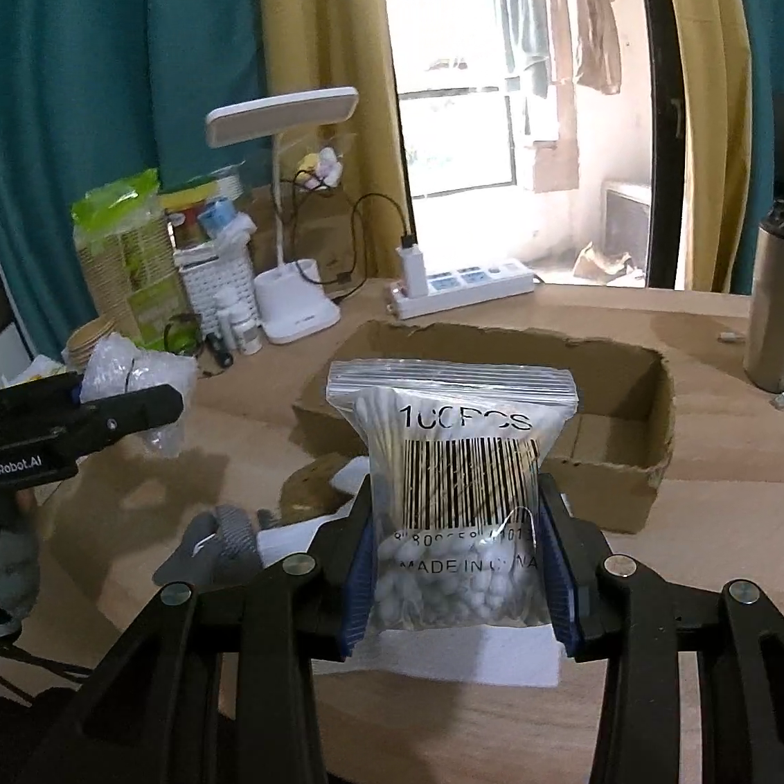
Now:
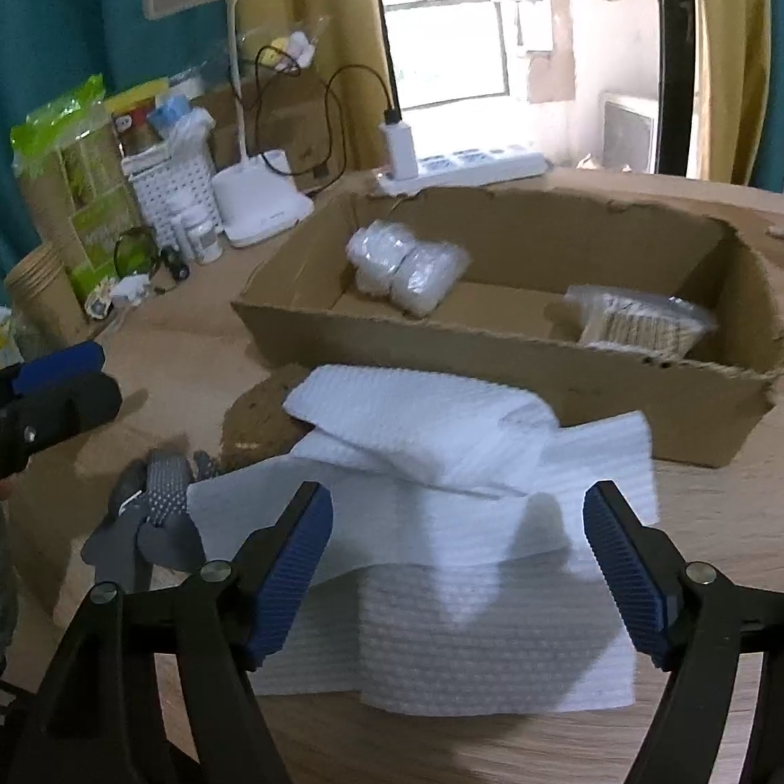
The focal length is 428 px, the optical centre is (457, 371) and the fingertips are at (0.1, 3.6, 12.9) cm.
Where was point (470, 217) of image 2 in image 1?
[467, 347]
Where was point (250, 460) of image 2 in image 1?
[305, 517]
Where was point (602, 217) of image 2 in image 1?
[562, 350]
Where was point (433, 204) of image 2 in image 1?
[440, 335]
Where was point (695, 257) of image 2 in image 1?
[632, 378]
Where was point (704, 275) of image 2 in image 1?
[640, 391]
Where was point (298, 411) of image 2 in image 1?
[341, 486]
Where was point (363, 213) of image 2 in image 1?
[386, 339]
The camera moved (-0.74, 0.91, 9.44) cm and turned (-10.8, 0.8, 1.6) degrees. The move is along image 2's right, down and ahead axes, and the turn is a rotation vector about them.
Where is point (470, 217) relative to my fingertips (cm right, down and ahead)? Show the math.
Match in image 1: (467, 347)
Lens distortion: too large to triangulate
Estimated depth: about 25.7 cm
Right of the camera: about 0.8 cm
Down from the camera: about -9.7 cm
From the fingertips = (right, down, depth) - fingertips = (0.8, -9.7, 25.7) - (0.1, 3.6, 12.9) = (0.7, -13.3, 12.8) cm
Would closing now pinch that exact spot? no
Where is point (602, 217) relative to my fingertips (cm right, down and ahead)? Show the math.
Match in image 1: (562, 350)
Lens distortion: too large to triangulate
Estimated depth: about 22.7 cm
Right of the camera: about 8.4 cm
Down from the camera: about -9.0 cm
From the fingertips = (right, down, depth) - fingertips = (8.4, -9.0, 22.7) - (0.1, 3.6, 12.9) = (8.3, -12.6, 9.8) cm
Would closing now pinch that exact spot? no
